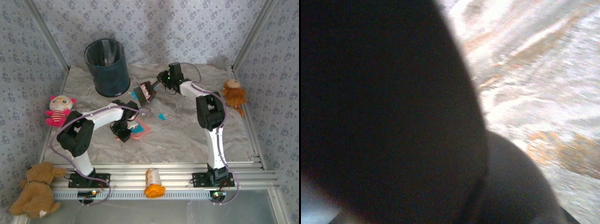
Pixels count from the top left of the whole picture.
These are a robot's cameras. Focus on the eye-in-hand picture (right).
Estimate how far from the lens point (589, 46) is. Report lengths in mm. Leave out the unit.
125
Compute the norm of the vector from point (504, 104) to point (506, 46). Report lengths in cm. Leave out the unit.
5.6
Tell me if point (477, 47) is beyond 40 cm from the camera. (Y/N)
N.
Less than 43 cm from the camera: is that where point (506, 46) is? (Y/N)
Y.
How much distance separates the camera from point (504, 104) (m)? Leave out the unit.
0.172
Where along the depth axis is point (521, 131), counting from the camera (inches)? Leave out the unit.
6.2
